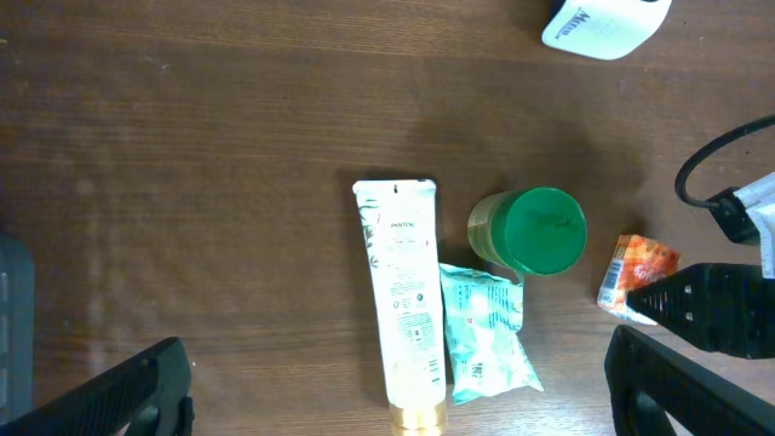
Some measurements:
Question: How far forward is the barcode seen at (614, 270), measured from the fingertips along where the gripper points, in centimetres?
Answer: 24.8

Question: you're the gripper. is the orange-red packet less than 20 cm from your fingertips?
Answer: no

Question: In the end effector's frame, what displacement reaches the gold cap, in centimetres? Use signs: + is right and down and forward.
Answer: 3.1, 21.0, 14.1

